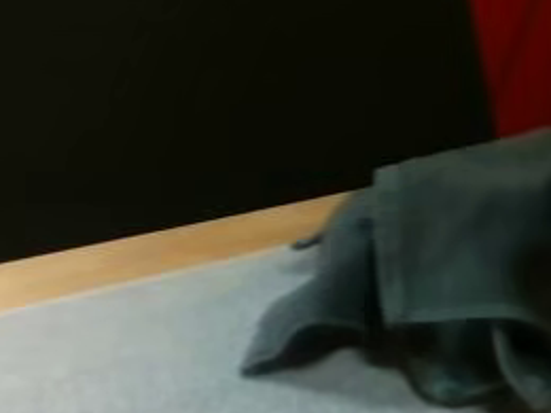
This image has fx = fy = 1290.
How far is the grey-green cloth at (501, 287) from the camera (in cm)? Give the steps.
True size ≈ 15.7 cm
Opposite edges: (496, 142), (506, 407)
Size in pixels = √((506 − 496)² + (407 − 142)²) = 265 px
Distance from the camera = focal length × true size / size in pixels = 1290 × 15.7 / 265 = 76.4 cm
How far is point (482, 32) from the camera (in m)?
1.362
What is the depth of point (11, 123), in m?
1.069
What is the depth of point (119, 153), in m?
1.142
